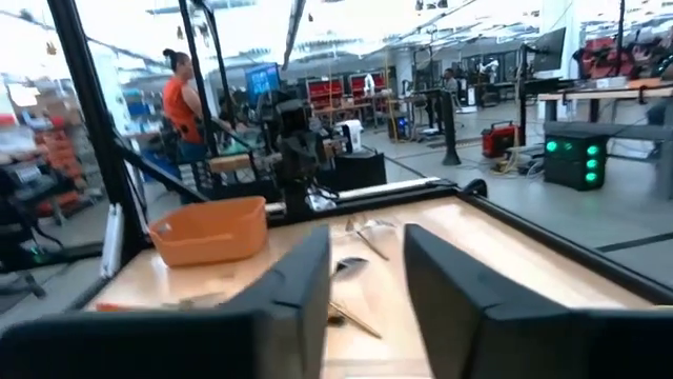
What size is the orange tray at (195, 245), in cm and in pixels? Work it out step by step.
Real span ~ 20.1 cm
Opposite edges: (152, 240), (266, 225)
Span in the image = sqrt((266 - 152)**2 + (240 - 225)**2) = 115 px
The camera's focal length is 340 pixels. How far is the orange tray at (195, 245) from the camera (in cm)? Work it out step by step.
Depth = focal length * real span / span in the image = 340 * 20.1 / 115 = 59.4 cm
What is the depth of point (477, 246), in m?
0.54
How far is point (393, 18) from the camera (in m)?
4.82
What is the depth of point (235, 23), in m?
4.28
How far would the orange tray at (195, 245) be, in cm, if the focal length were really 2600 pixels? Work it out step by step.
Depth = focal length * real span / span in the image = 2600 * 20.1 / 115 = 454.4 cm
